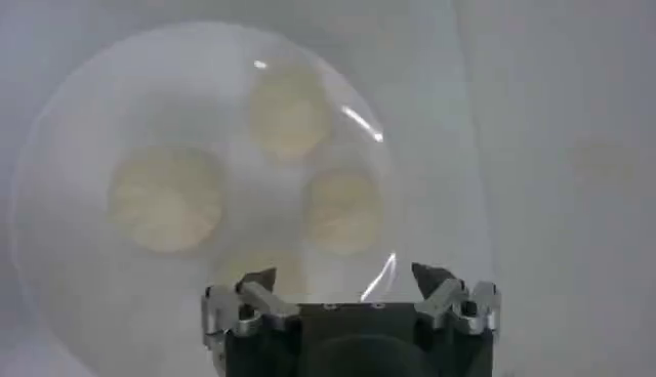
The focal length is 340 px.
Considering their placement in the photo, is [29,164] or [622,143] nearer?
[29,164]

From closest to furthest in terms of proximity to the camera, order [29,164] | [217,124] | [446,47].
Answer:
[29,164], [217,124], [446,47]

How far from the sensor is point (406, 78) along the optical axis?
449 mm

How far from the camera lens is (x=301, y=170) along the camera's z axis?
1.122 ft

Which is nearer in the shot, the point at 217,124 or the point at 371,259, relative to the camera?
the point at 217,124

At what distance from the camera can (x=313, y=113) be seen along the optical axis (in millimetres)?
353

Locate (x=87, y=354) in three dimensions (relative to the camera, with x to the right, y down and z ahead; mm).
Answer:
(-171, 113, 232)

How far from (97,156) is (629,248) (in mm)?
493

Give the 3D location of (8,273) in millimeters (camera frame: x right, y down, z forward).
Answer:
(-214, 53, 220)

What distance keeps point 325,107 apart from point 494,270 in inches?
12.60

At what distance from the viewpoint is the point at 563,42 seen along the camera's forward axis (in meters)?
0.370

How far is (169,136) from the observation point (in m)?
0.282

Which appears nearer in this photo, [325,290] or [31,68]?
[31,68]

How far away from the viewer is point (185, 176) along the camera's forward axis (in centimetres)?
28.4

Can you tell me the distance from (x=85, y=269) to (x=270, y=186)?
0.158m

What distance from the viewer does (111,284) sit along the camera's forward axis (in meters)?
0.247

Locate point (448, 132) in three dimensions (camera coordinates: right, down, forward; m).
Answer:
(0.168, -0.087, 0.476)

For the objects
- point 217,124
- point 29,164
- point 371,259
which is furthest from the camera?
point 371,259

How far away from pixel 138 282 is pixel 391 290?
9.98 inches

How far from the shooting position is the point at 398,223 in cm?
40.0

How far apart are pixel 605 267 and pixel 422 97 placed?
11.37 inches

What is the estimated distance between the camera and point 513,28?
0.416 meters

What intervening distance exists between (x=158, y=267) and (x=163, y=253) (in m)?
0.012
